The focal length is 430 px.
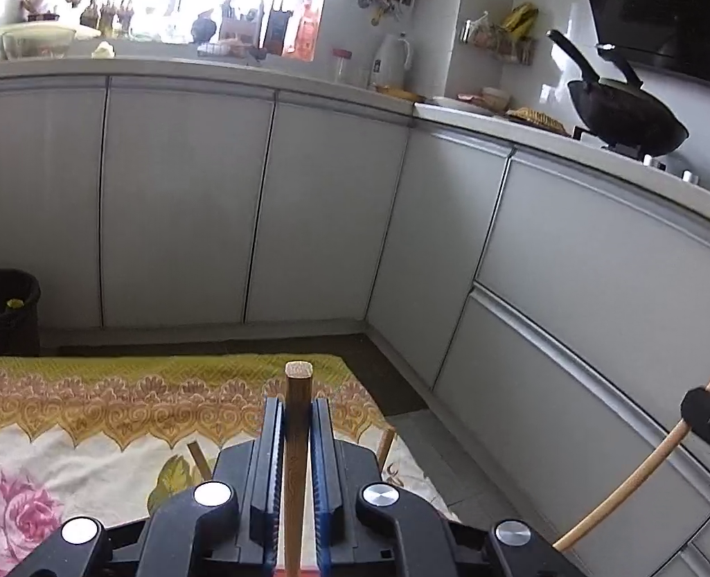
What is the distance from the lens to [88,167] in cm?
81.2

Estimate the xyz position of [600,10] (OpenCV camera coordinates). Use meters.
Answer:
(0.782, -0.847, 0.938)

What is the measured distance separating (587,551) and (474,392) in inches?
18.45

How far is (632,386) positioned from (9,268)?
4.478ft

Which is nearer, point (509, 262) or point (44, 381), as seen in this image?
point (44, 381)

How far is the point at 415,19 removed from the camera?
59.27 inches

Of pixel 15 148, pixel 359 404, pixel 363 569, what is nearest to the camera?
pixel 363 569

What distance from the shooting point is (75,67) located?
693mm

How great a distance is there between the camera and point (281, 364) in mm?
665

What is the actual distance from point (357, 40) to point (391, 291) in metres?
1.011

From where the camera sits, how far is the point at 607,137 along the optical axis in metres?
0.850

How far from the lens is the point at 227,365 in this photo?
61.5cm

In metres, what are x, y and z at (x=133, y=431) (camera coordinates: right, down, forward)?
(-0.272, 0.177, 0.457)

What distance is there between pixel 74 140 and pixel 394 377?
3.602ft

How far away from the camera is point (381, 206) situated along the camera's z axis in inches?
48.82

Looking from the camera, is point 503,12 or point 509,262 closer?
point 509,262

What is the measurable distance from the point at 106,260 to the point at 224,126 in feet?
1.441

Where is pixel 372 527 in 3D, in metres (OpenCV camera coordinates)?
(0.004, 0.046, 0.073)

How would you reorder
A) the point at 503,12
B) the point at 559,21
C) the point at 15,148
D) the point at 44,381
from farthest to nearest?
the point at 503,12
the point at 559,21
the point at 15,148
the point at 44,381

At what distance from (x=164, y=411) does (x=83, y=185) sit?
64.2 centimetres

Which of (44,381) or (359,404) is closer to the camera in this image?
(44,381)

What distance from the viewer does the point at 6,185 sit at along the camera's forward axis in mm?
721

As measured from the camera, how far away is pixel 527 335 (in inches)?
33.22
